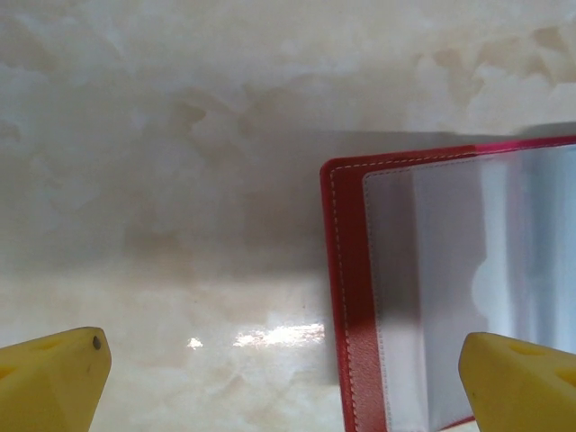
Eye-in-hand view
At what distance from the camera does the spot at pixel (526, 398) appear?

about 0.071 m

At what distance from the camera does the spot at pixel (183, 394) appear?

about 0.147 m

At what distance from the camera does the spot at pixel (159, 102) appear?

about 0.129 m

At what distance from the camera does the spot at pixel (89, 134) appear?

about 0.130 m

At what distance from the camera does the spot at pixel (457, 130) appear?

about 0.131 m

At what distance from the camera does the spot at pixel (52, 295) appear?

about 0.140 m

